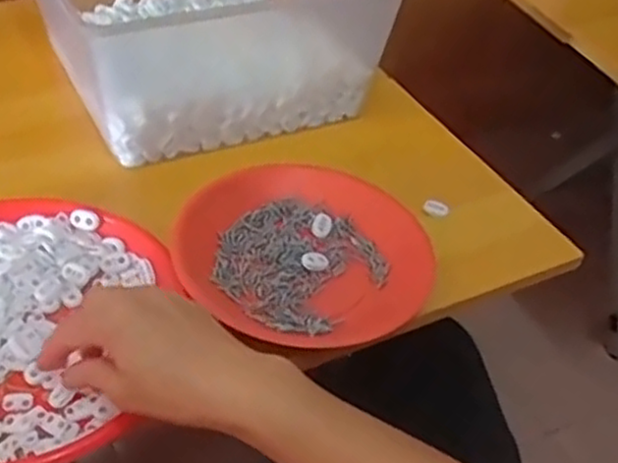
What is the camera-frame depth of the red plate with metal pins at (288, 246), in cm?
58.1
